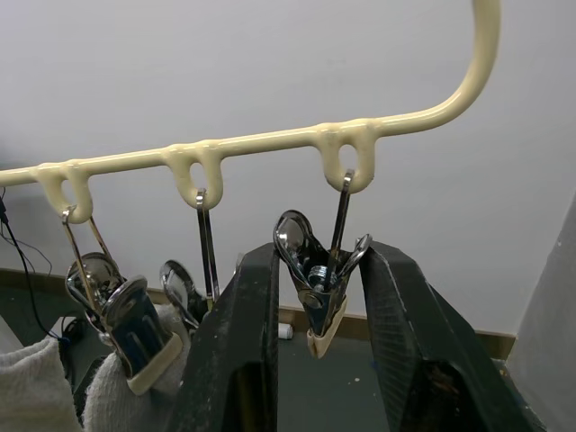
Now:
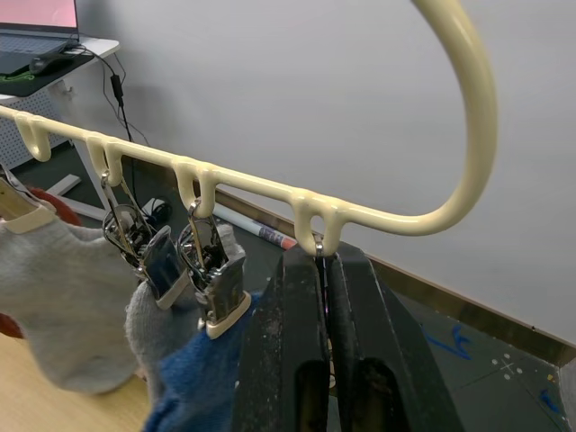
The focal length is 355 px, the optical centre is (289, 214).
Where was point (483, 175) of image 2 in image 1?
moved
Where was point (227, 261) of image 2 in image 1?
moved
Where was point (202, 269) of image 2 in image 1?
moved
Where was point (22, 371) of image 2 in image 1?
out of view
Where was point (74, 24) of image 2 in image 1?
out of view
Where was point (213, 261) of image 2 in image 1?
moved
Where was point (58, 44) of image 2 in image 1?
out of view
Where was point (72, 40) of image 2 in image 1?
out of view
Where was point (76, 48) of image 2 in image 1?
out of view
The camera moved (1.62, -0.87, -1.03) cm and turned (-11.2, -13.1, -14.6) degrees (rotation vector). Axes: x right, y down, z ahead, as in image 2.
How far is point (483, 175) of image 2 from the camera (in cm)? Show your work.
Same point in image 1: it moved, so can't triangulate
Depth ≈ 7.1 cm
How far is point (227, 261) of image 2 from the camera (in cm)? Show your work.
Same point in image 1: it moved, so can't triangulate
Depth ≈ 11.6 cm
